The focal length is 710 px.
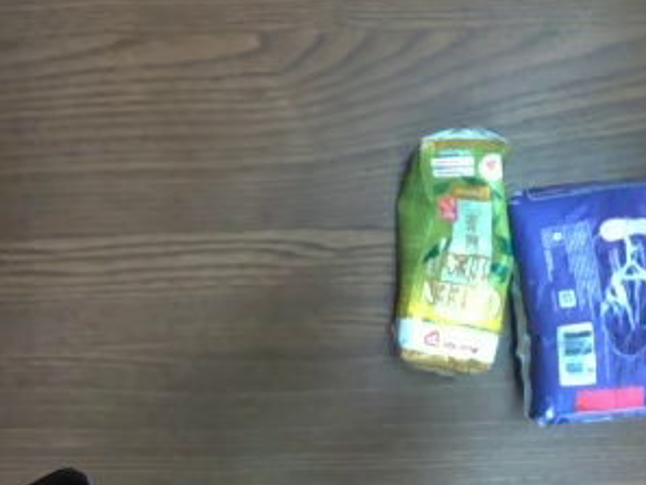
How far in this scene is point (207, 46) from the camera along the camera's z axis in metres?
0.460

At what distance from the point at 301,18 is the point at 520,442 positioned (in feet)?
0.969

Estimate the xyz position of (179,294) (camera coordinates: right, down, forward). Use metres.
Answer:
(-0.084, 0.032, 0.450)

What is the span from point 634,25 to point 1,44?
394 millimetres

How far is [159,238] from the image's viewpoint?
1.492ft

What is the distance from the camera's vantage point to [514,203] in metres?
0.379

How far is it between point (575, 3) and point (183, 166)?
26.4 centimetres

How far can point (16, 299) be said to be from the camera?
46.5 cm

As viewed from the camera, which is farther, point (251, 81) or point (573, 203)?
point (251, 81)

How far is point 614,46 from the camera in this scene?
16.66 inches

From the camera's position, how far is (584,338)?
0.357 m

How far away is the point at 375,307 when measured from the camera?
433mm

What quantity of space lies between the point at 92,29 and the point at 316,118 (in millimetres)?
149

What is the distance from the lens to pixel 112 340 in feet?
1.490

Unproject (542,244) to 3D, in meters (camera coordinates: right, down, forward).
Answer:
(0.118, 0.001, 0.368)

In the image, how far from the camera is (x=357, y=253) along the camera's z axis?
1.432ft

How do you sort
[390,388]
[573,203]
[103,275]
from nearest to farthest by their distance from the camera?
[573,203] → [390,388] → [103,275]

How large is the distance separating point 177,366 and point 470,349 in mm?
180

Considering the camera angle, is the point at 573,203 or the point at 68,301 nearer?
the point at 573,203

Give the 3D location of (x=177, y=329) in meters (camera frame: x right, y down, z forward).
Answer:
(-0.086, 0.053, 0.449)

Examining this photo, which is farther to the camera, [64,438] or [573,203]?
[64,438]

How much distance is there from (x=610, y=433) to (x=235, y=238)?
0.849ft

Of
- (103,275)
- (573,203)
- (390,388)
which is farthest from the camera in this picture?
(103,275)
